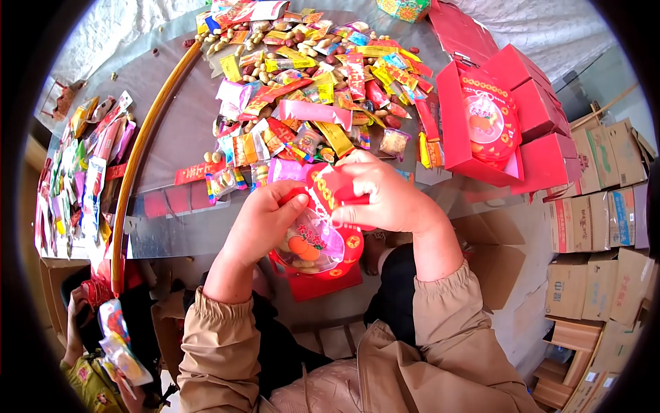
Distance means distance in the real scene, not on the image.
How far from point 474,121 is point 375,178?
328 mm

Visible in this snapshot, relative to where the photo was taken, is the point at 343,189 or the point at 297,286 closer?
the point at 343,189

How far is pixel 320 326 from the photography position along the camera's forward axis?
784mm

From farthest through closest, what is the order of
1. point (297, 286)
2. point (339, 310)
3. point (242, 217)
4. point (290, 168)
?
point (339, 310)
point (297, 286)
point (290, 168)
point (242, 217)

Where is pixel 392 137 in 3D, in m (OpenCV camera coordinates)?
(0.090, -0.129, 0.356)

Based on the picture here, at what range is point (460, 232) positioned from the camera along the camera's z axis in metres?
0.92

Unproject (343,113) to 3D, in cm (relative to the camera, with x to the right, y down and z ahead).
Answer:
(0.2, -15.4, 31.7)

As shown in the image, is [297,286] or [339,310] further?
[339,310]

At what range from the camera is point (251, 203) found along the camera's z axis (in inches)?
9.47

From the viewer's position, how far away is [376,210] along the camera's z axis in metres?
0.24

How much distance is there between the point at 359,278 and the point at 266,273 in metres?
0.40

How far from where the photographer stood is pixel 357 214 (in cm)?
24.9

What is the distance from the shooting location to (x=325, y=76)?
34.3 centimetres

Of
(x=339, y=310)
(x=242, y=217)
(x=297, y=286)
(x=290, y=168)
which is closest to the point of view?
(x=242, y=217)

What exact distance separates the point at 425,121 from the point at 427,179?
547 mm

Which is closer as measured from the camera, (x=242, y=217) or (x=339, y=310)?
(x=242, y=217)

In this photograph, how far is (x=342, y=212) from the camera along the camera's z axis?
252 millimetres

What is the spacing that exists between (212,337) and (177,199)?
0.49 meters

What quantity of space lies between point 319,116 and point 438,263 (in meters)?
0.27

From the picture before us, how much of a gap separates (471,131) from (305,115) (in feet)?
1.15

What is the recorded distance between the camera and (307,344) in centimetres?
75.9

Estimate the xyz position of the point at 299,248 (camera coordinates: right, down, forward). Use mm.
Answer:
(-61, 54, 295)

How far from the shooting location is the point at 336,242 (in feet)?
0.97
